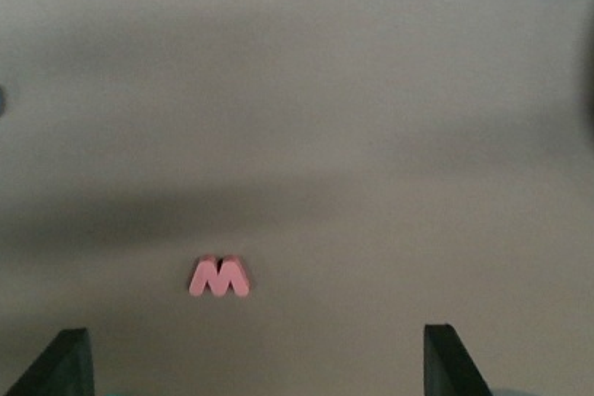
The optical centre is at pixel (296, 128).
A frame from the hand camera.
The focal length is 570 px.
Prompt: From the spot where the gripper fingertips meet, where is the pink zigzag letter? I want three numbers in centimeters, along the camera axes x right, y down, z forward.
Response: (-4.0, 2.8, 17.3)

